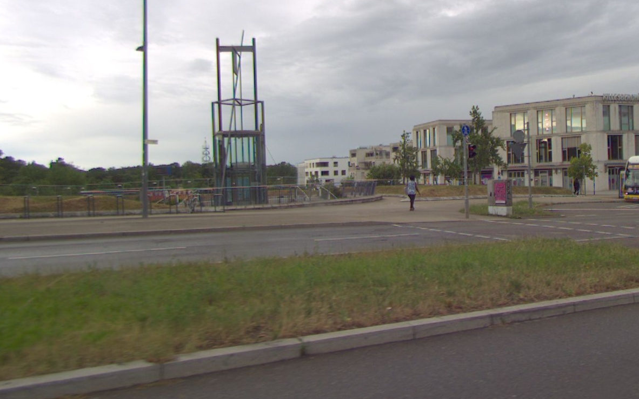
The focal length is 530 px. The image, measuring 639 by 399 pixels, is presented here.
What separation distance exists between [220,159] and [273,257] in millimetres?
31246

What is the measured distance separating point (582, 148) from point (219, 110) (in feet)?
139

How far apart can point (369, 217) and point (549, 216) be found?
7026 millimetres

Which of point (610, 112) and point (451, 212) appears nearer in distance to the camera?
point (451, 212)

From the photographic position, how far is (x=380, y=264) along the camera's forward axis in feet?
24.7

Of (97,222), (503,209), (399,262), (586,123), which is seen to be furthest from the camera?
(586,123)

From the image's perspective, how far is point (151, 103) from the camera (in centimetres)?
1968

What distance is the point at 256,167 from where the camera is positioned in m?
40.3

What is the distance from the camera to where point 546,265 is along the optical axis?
24.9ft

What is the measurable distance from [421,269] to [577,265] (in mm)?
2545

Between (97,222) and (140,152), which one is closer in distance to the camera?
(97,222)

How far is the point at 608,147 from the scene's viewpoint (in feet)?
237

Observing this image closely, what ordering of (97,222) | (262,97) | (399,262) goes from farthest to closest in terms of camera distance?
(262,97) > (97,222) > (399,262)

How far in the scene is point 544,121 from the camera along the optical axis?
238 feet

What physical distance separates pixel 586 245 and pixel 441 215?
9.48m

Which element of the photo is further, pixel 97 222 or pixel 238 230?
pixel 97 222

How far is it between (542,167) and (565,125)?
683 centimetres

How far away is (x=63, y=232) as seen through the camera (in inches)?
551

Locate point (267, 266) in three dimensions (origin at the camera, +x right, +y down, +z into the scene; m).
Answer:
(-0.69, 0.88, 7.55)

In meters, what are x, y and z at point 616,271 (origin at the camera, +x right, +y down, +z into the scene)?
(4.15, 0.98, 7.00)

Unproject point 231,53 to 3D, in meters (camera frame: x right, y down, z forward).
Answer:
(-6.19, -10.08, 38.91)

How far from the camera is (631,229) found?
14605 millimetres

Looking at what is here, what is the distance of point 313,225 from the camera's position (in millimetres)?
15666
